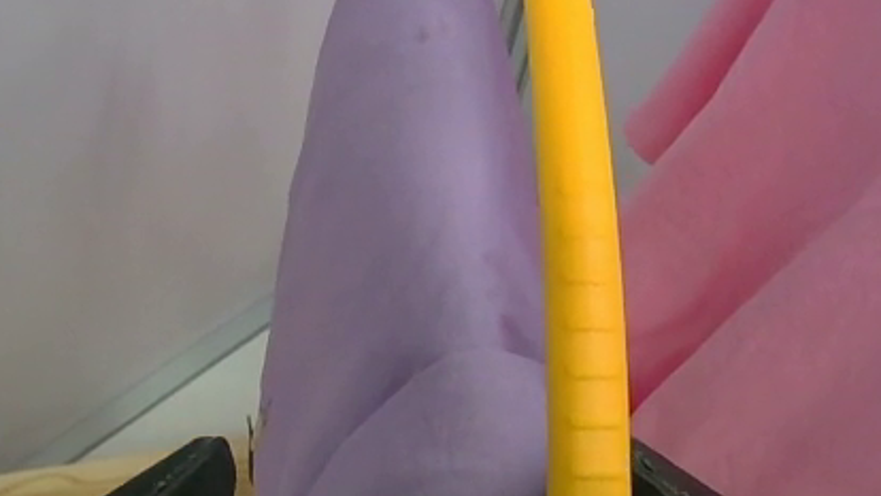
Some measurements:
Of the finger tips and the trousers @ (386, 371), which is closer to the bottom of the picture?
The finger tips are closer to the bottom edge than the trousers @ (386, 371).
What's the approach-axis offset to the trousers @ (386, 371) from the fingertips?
39 millimeters ahead.
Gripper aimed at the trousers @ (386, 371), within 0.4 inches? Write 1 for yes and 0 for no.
0
